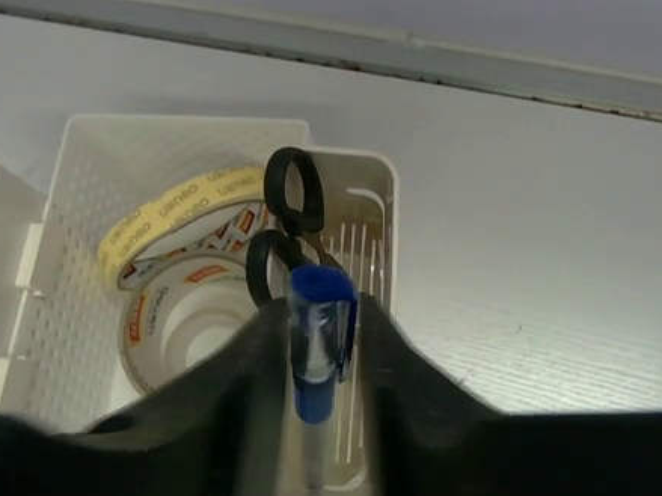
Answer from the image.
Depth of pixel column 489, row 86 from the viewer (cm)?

39.2 centimetres

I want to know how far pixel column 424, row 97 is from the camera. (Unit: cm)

38.9 centimetres

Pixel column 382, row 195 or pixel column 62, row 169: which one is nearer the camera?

pixel column 382, row 195

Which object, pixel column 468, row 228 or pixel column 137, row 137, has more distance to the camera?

pixel column 468, row 228

